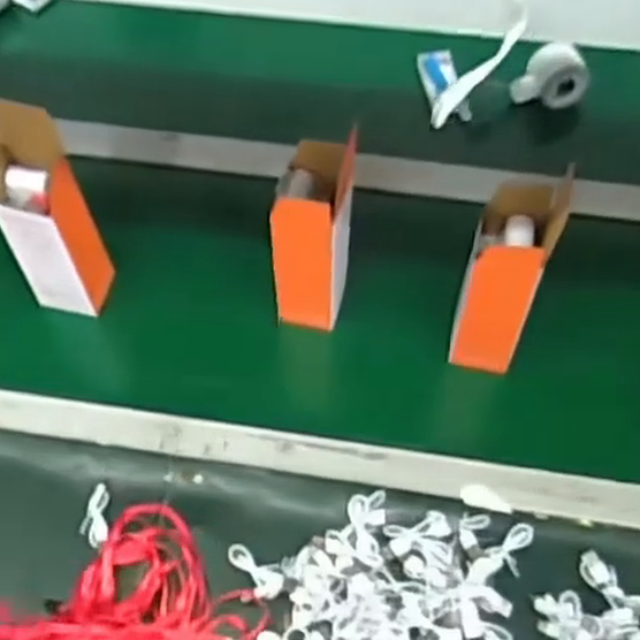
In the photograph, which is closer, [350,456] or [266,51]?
[350,456]

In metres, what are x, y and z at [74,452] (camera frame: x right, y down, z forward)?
(-0.232, 0.126, 0.833)

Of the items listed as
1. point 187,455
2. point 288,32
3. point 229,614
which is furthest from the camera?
point 288,32

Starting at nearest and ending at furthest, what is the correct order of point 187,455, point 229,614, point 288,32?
point 229,614, point 187,455, point 288,32

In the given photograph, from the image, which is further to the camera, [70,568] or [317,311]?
[317,311]

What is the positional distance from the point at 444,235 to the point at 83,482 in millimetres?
529

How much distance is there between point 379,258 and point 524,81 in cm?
27.6

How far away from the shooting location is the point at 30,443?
0.836m

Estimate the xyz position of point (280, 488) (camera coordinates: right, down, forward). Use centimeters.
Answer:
(-3.6, 15.3, 81.0)

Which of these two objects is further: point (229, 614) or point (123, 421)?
point (123, 421)

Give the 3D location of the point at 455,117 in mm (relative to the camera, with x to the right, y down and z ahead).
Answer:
(159, -238, 1064)

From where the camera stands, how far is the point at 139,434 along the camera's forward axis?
2.742 ft

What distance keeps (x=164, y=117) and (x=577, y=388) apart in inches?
33.08

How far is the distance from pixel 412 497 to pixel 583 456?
883mm

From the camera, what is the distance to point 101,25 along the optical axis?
3.838ft

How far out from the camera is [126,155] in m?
1.031

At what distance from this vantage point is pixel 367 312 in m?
1.183

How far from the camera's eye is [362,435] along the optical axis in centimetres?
123.0

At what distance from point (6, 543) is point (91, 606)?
0.103 meters

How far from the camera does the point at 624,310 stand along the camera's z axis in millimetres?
1495

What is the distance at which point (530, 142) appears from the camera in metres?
1.084

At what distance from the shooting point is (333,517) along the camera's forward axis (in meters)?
0.791

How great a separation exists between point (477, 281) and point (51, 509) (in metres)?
0.428
